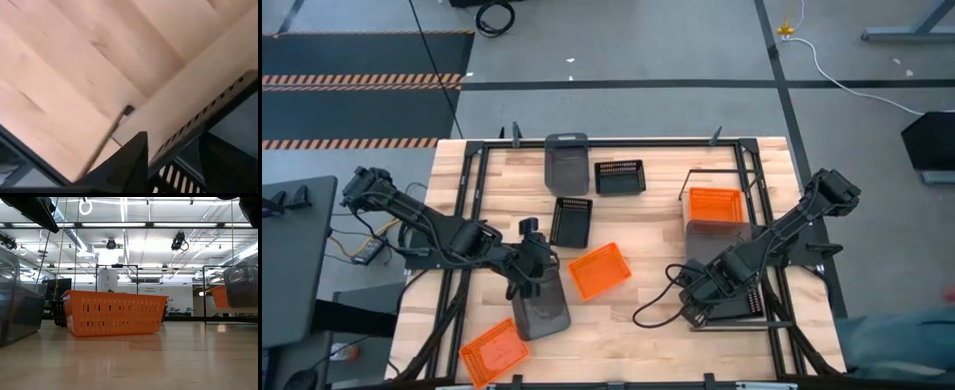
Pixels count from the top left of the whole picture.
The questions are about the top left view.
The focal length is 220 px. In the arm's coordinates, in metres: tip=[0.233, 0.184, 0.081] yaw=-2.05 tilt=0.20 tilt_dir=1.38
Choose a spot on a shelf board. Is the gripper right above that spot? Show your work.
Shelf board: at (240, 73)
Going straight down, the gripper lands at: (184, 99)
Error right in the picture ≈ 0.034 m
Error up in the picture ≈ 0.021 m
Picture right, in the arm's axes = (cos(yaw), sin(yaw)) = (cos(-2.05), sin(-2.05)) = (-0.461, -0.887)
Picture up, in the arm's axes = (-sin(yaw), cos(yaw)) = (0.887, -0.461)
Move = error right × picture right + error up × picture up = 0.034 × (-0.461, -0.887) + 0.021 × (0.887, -0.461) = (0.003, -0.040) m
Target = tip + move = (0.233, 0.184) + (0.003, -0.040) = (0.236, 0.144) m
Distance to move = √(0.003² + (-0.040)²) = 0.040 m
Lined up (within 0.02 m)? 0.040 ≥ 0.02, so no
